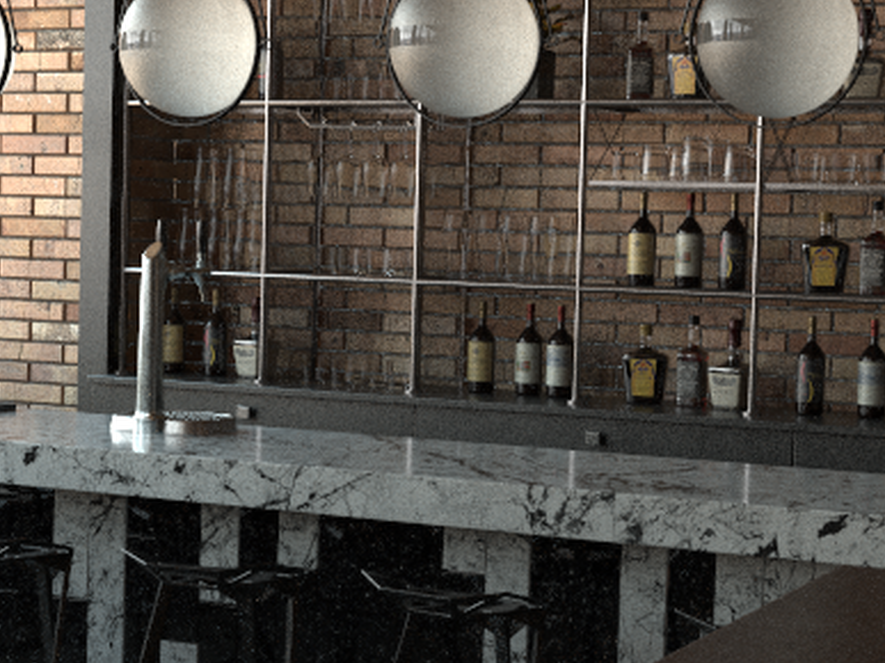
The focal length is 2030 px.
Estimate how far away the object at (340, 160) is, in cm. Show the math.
Edges: (339, 128), (339, 200)
Real size ≈ 24.3 cm
Apparent size = 200 - 128 = 72 px
Distance from the camera = focal length * real size / apparent size = 2030 * 24.3 / 72 = 685.1 cm
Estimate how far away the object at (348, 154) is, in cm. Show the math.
Edges: (350, 121), (348, 197)
Real size ≈ 25.1 cm
Apparent size = sqrt((350 - 348)^2 + (197 - 121)^2) = 76 px
Distance from the camera = focal length * real size / apparent size = 2030 * 25.1 / 76 = 670.4 cm
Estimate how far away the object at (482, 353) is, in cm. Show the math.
Edges: (484, 301), (484, 395)
Real size ≈ 30.6 cm
Apparent size = 395 - 301 = 94 px
Distance from the camera = focal length * real size / apparent size = 2030 * 30.6 / 94 = 660.8 cm
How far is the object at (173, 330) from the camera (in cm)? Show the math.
Edges: (174, 287), (174, 374)
Real size ≈ 30.2 cm
Apparent size = 374 - 287 = 87 px
Distance from the camera = focal length * real size / apparent size = 2030 * 30.2 / 87 = 704.7 cm
